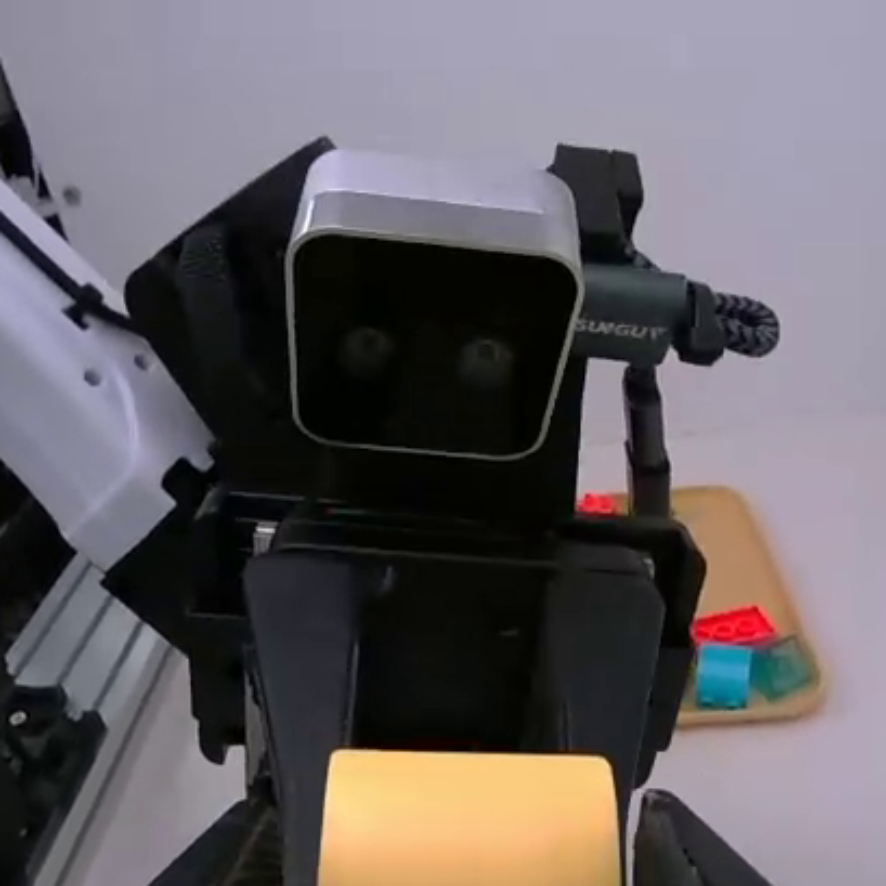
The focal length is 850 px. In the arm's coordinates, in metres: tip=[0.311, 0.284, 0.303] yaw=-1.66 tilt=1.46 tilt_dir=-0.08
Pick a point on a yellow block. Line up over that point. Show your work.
Yellow block: at (468, 878)
Spot straight below the gripper: (455, 841)
Offset right in the image ≈ 0.003 m
Offset up in the image ≈ -0.009 m
Image right, in the arm's axes = (cos(yaw), sin(yaw)) = (cos(-1.66), sin(-1.66)) = (-0.089, -0.996)
Image up, in the arm's axes = (-sin(yaw), cos(yaw)) = (0.996, -0.089)
Move = offset right × image right + offset up × image up = 0.003 × (-0.089, -0.996) + (-0.009) × (0.996, -0.089) = (-0.009, -0.002) m
New position = tip + move = (0.311, 0.284) + (-0.009, -0.002) = (0.302, 0.282) m
Distance to move = √((-0.009)² + (-0.002)²) = 0.009 m
Lined up already (within 0.02 m)? 0.009 < 0.02, so yes
